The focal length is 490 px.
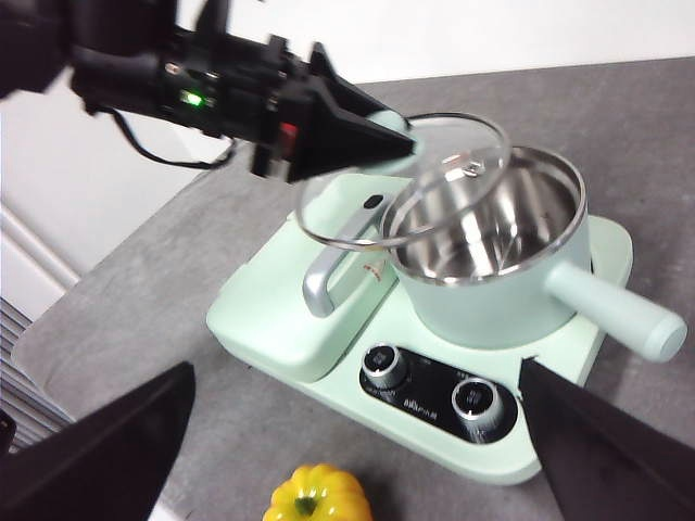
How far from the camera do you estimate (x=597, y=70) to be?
70.4 cm

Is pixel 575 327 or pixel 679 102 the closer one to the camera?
pixel 575 327

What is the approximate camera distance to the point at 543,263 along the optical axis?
33.2 cm

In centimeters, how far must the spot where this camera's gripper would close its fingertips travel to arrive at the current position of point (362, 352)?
31.9

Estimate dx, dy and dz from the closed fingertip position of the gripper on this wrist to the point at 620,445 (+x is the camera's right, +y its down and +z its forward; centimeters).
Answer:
(4.3, 0.1, -4.1)

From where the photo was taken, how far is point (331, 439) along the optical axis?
452 mm

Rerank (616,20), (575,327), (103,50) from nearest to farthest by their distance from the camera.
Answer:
1. (103,50)
2. (575,327)
3. (616,20)

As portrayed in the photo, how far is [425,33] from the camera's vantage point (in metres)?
0.842

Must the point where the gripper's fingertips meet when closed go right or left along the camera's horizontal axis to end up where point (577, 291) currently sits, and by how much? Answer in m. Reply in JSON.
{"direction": "right", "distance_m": 0.143}

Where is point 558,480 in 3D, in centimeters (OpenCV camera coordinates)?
(4.3, 4.7, 10.4)

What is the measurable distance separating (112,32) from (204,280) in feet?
1.548

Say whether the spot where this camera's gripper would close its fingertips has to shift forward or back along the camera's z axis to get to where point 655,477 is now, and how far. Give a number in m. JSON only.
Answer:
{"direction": "back", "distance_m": 0.049}

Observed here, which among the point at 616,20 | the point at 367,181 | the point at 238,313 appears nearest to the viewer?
the point at 238,313

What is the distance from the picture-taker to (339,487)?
14.35 inches

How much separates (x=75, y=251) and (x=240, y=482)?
4.165 feet

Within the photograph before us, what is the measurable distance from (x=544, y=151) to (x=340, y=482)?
0.975 ft

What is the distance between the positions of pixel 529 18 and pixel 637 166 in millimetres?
322

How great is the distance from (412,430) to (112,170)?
4.512 ft

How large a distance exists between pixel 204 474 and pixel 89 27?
396 millimetres

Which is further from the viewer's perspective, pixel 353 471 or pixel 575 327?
pixel 353 471

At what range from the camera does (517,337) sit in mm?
372

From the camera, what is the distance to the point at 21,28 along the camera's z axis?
0.901 ft

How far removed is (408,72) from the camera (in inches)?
36.26

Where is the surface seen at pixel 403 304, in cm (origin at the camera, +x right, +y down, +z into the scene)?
(4.4, 4.3, 45.7)

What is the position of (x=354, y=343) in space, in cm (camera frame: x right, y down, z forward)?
(-0.2, 7.8, 44.7)

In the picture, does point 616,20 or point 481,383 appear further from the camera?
point 616,20

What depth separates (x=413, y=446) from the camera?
37.0 cm
